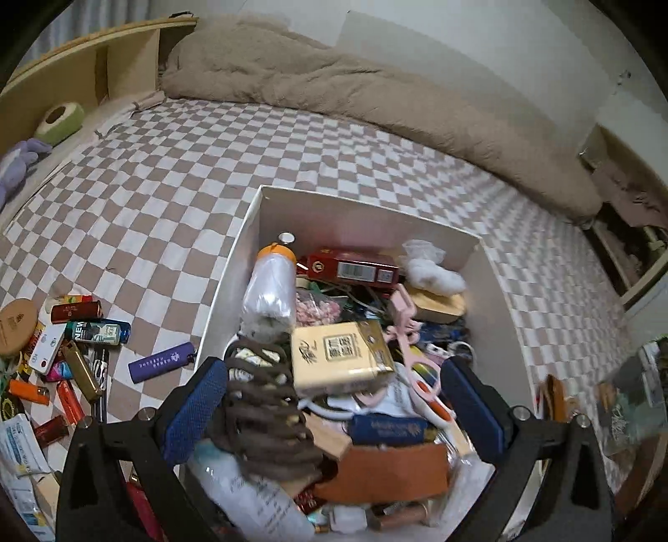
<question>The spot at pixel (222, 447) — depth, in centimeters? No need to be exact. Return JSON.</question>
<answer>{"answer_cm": 11}</answer>
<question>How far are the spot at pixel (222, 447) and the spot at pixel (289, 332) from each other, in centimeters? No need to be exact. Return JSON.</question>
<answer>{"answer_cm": 10}</answer>
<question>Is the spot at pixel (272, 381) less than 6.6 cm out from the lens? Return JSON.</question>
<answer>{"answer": false}</answer>
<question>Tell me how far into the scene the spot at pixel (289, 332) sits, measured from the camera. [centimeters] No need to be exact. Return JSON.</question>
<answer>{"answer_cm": 20}</answer>
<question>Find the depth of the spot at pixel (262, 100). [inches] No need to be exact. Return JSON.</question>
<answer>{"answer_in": 24}</answer>
